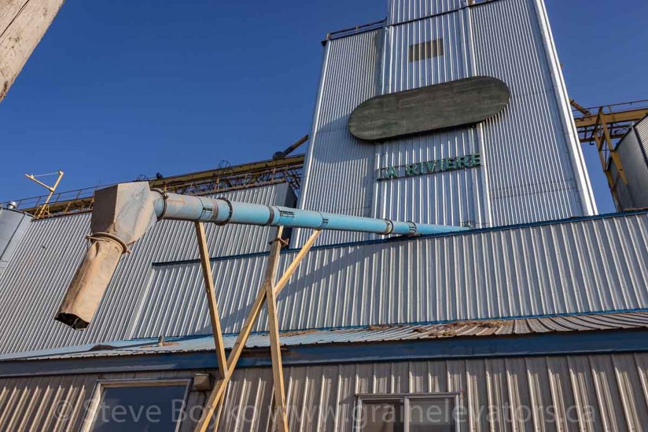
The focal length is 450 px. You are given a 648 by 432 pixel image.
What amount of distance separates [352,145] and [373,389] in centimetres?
1506

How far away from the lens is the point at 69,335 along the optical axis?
21062 millimetres

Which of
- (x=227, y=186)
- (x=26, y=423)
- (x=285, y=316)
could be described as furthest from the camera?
(x=227, y=186)

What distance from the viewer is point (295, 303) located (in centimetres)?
1386

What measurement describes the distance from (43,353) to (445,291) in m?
12.0

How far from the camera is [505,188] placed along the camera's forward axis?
58.1 feet

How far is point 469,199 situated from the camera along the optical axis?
17.9 m

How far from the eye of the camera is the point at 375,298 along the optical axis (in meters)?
12.9

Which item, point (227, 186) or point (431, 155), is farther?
point (227, 186)

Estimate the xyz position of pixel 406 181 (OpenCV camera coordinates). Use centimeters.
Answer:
(355, -150, 1955)

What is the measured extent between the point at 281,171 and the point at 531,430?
2487 centimetres

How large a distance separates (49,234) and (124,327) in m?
10.9

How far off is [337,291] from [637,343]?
7.93 m

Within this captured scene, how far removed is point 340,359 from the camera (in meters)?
8.86

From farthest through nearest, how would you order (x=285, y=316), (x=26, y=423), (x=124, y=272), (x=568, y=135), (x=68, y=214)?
(x=68, y=214), (x=124, y=272), (x=568, y=135), (x=285, y=316), (x=26, y=423)

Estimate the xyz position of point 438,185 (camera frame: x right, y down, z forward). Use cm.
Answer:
(472, -125, 1870)

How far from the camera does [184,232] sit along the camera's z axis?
77.2ft

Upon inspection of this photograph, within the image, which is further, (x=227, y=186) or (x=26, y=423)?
(x=227, y=186)

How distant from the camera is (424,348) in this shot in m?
8.30

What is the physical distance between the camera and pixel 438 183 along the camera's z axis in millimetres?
18766

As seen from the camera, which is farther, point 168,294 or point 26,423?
point 168,294

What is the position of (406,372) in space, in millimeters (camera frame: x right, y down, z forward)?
(1490, 2831, 8203)

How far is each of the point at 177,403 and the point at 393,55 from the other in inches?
772
